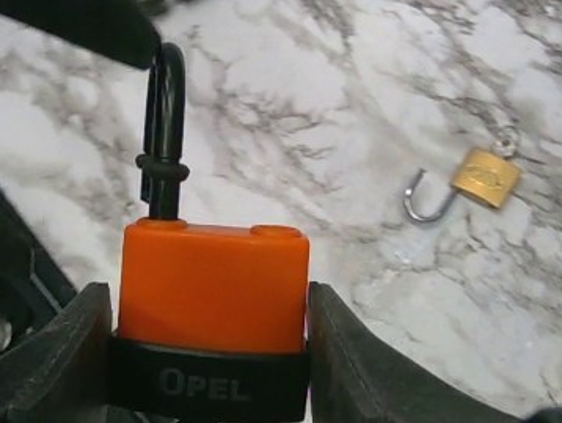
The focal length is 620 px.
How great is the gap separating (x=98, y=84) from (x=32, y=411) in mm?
495

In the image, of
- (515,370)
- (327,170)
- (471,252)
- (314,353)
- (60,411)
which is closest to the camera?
(60,411)

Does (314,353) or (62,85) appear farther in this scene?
(62,85)

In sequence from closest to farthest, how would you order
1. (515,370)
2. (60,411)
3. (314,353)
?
(60,411) < (314,353) < (515,370)

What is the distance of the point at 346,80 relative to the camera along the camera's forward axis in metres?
0.48

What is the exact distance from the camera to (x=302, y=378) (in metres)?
0.13

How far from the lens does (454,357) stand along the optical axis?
0.40 metres

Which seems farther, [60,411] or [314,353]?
[314,353]

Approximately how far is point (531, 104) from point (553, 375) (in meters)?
0.18

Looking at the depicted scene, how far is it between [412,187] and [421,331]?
0.10 meters

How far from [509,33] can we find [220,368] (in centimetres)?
41.2

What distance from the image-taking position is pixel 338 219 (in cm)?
44.7

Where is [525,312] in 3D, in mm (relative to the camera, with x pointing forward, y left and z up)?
(401, -155, -64)

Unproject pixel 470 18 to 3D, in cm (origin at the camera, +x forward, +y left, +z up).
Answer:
(47.2, -14.2, 14.5)

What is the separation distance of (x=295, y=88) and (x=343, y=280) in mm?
158

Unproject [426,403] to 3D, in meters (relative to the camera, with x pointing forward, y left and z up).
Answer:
(0.078, -0.018, -0.024)

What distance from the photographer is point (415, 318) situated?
16.31 inches

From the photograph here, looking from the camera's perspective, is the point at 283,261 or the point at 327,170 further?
the point at 327,170

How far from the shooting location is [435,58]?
0.47 m

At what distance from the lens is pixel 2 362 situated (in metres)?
0.09

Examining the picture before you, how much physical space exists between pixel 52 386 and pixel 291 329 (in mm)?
59

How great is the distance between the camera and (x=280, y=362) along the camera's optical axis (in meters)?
0.13

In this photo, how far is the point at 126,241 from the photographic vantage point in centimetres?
13.1
